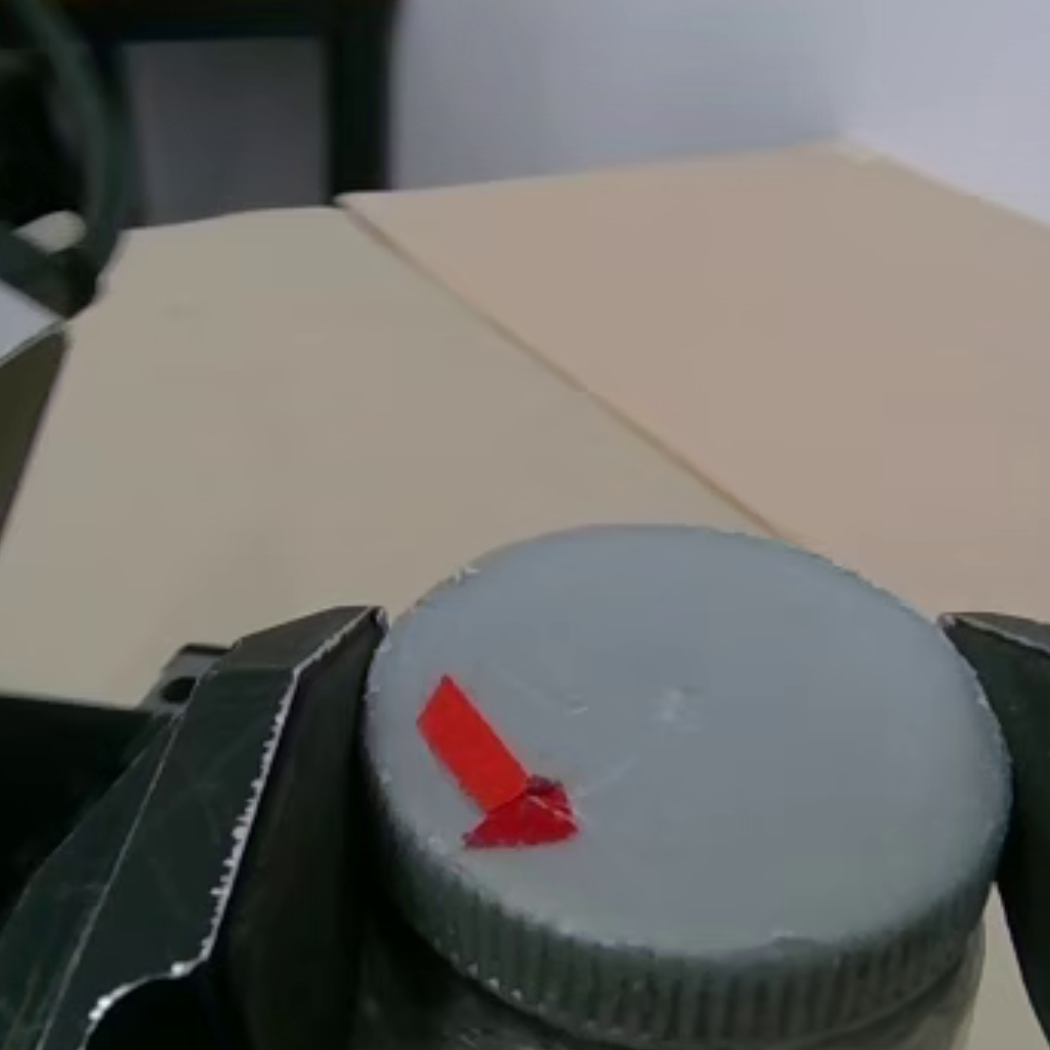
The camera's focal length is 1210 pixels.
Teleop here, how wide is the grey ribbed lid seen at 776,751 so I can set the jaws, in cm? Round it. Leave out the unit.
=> 4
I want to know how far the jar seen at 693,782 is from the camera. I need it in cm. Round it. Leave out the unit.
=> 8
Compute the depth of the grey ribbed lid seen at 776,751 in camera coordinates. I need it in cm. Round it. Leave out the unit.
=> 8
